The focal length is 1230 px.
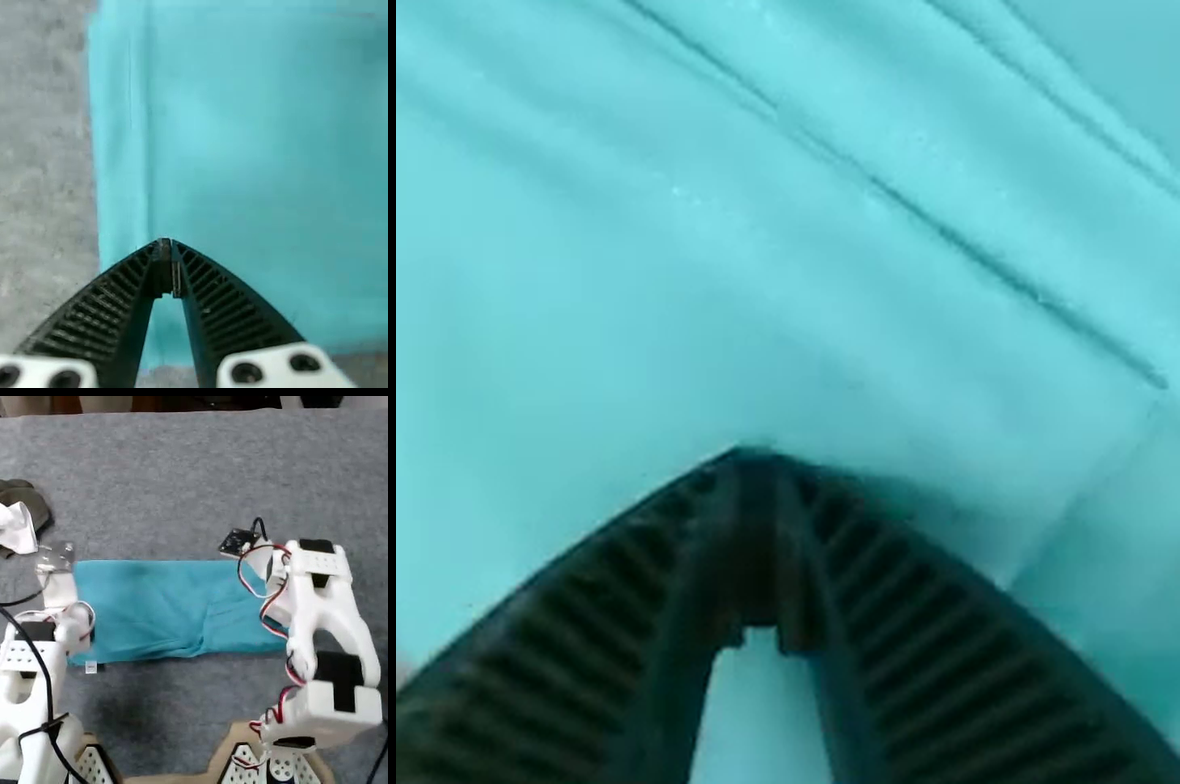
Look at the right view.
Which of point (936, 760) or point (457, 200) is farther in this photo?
point (457, 200)

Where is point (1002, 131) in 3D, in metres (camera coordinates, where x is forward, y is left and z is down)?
(0.118, -0.021, -0.025)

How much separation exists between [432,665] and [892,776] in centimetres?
3.8

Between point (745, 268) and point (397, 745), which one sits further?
point (745, 268)

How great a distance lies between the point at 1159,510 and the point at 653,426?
2.18 inches

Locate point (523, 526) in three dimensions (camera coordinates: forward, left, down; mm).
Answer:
(148, 31, 16)

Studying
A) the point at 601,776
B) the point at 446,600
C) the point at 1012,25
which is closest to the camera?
the point at 601,776

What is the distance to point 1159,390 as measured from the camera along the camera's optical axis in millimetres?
123

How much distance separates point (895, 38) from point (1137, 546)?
2.34 inches

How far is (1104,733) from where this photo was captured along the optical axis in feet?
0.30

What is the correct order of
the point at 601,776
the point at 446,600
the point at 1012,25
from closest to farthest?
1. the point at 601,776
2. the point at 1012,25
3. the point at 446,600

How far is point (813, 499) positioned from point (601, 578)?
2.4 centimetres

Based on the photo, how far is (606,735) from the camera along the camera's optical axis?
9.3 cm

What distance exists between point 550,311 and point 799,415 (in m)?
0.03

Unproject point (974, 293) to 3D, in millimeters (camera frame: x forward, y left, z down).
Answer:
(123, -19, -10)

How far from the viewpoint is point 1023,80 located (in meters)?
0.12

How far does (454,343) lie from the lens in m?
0.14

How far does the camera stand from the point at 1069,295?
0.12 m

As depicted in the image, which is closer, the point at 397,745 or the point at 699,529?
the point at 397,745

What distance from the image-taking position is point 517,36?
4.72 inches

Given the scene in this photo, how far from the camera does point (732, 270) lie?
0.13 meters

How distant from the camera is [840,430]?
0.13m

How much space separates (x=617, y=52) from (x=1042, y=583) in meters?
0.07
